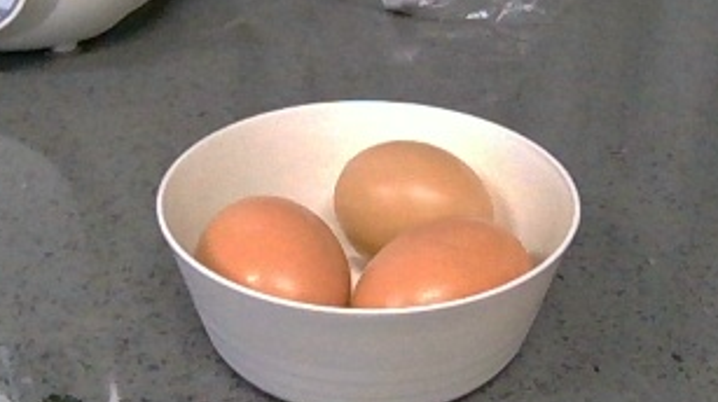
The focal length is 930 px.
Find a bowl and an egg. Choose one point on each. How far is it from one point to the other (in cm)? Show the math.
Bowl: at (326, 358), depth ≈ 23.3 cm
Egg: at (265, 241), depth ≈ 25.3 cm
Difference in the image plane ≈ 3.4 cm
Depth difference = 25.3 - 23.3 = 2.0 cm
Distance = √(difference in the image plane² + depth difference²) = √(3.4² + 2.0²) = 3.9 cm
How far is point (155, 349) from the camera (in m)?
0.278
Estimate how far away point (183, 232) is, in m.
0.263
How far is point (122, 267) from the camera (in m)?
0.316
